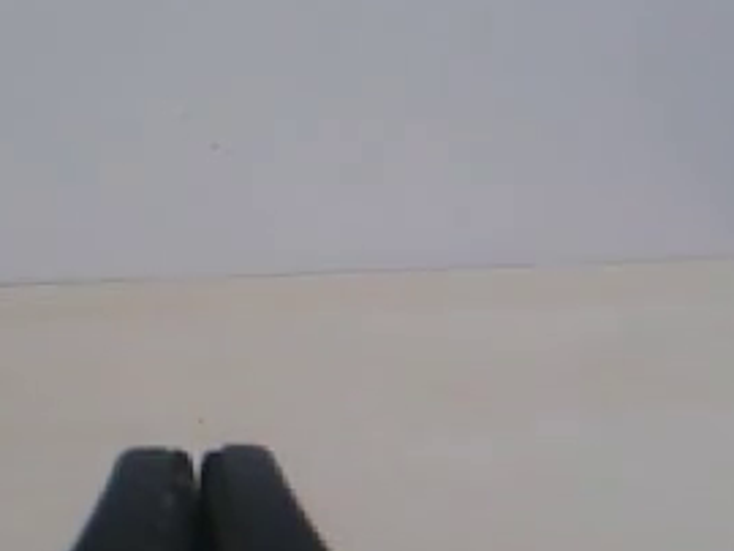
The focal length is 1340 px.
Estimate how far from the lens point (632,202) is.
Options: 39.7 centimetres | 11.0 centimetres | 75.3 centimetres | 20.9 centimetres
75.3 centimetres
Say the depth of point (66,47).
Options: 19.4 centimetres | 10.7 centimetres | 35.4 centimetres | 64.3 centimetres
64.3 centimetres
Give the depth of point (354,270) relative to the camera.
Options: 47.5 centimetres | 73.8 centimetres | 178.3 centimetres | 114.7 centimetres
73.8 centimetres
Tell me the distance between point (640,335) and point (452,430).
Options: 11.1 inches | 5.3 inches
5.3 inches
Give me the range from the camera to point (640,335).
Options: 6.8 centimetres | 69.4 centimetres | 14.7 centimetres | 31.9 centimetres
69.4 centimetres
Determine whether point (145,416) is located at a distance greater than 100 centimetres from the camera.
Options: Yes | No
No
